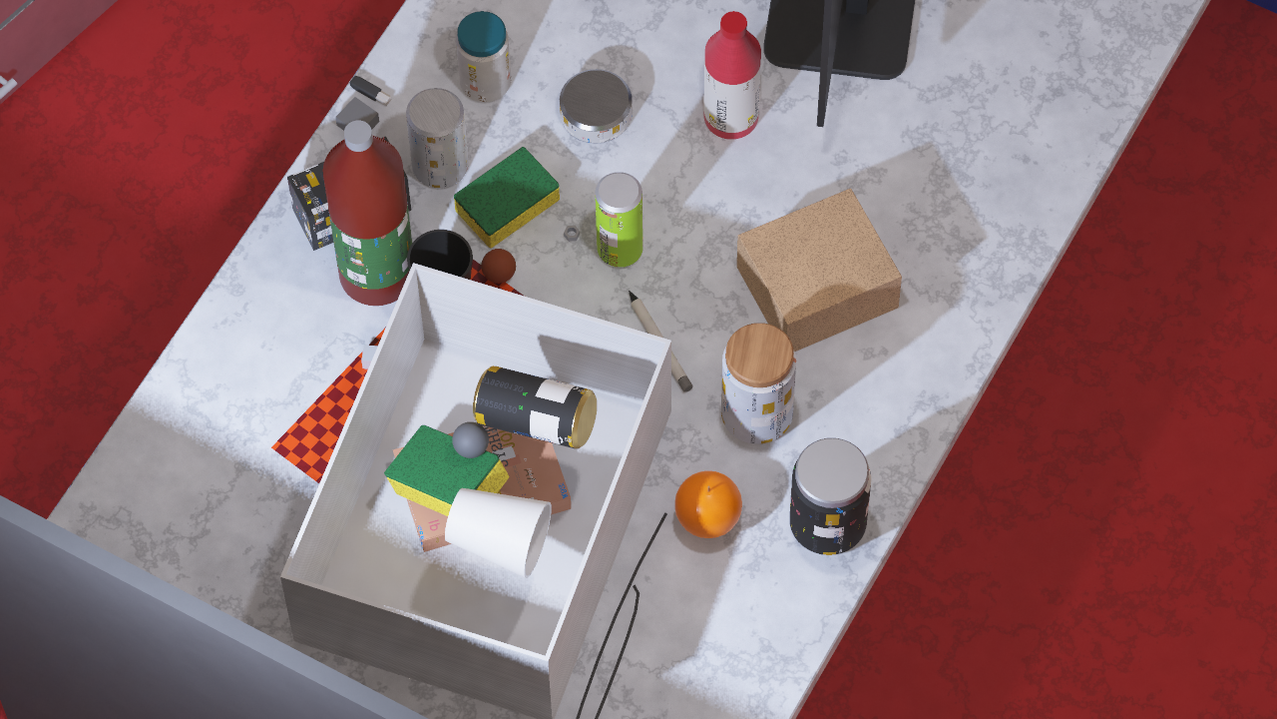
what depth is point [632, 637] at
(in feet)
13.9 ft.
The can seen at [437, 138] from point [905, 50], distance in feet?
1.9 ft.
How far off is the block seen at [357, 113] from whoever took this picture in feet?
14.8 ft.
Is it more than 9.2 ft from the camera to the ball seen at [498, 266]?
Yes.
